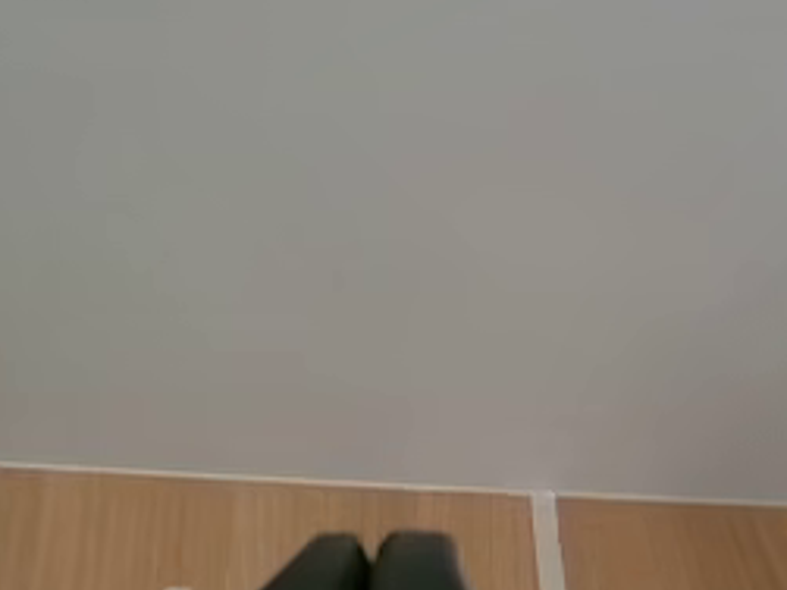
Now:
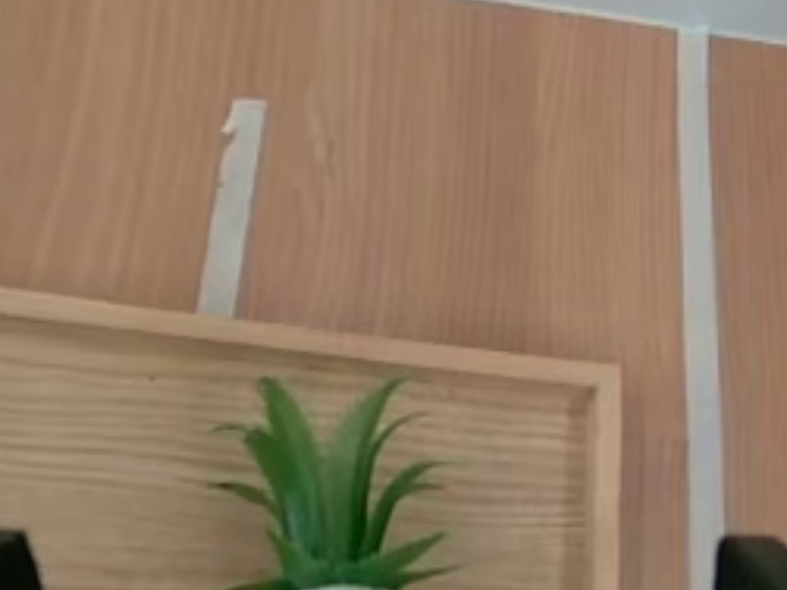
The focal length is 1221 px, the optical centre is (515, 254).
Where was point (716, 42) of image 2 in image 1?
[562, 503]
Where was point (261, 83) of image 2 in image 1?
[186, 573]
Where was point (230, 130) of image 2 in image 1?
out of view
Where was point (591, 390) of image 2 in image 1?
out of view
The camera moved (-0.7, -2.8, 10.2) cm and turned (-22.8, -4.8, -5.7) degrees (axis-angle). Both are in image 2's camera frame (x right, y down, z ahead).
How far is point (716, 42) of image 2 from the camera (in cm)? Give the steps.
Same point in image 1: (562, 503)
Lens distortion: small
Corrected for the turn = (562, 503) rotated by (22.8, 4.8, 5.7) degrees = (665, 20)
Disparity in x = 665 - 716 = -51 px
Pixels from centre = 665 - 515 = 150 px
Depth = (focal length * move right - pixels from centre * move ahead) / disparity = (1221 * (-0.7) - 150 * 10.2) / (-51) = (-854.7 - 1530) / (-51) = -2384.7 / (-51) = 46.8 cm
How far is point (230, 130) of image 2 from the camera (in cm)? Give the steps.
Same point in image 1: out of view, so can't triangulate
Depth ~ 42.3 cm
